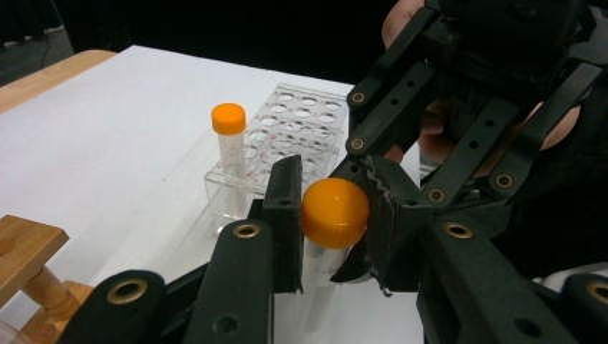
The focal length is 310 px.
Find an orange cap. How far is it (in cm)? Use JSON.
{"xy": [334, 201], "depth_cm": 8.5}
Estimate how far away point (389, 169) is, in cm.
8.7
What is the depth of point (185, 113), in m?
0.405
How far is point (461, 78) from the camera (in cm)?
13.3
